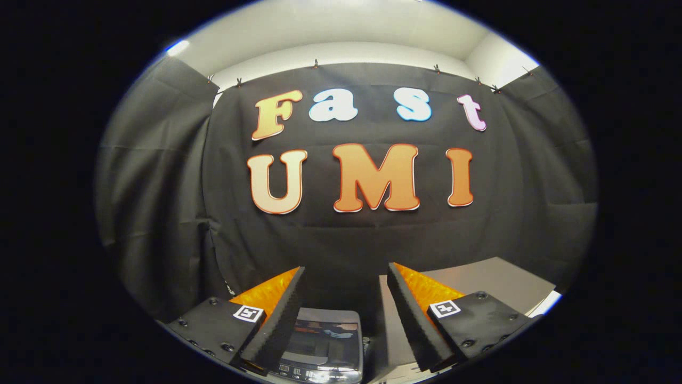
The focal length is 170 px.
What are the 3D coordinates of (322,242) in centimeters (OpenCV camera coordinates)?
(-10.1, 24.1, 71.1)

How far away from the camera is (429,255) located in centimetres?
67.0

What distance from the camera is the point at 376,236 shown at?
693 millimetres

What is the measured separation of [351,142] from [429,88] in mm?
619

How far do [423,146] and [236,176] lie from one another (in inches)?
36.47

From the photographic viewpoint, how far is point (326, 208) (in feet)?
2.339

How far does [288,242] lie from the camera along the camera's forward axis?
724 mm

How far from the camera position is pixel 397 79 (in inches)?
27.84

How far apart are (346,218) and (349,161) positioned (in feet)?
0.892

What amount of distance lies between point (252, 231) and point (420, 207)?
2.611 ft

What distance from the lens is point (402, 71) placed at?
0.707m

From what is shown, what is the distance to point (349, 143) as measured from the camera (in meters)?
0.715

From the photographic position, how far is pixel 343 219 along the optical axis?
70.6 cm

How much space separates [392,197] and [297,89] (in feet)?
2.710

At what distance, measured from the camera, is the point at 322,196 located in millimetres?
716

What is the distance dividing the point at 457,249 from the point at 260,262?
985mm

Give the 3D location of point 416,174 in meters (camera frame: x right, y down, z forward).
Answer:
(0.303, -0.096, 0.687)

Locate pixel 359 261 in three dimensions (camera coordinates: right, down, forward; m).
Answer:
(0.058, 0.336, 0.695)
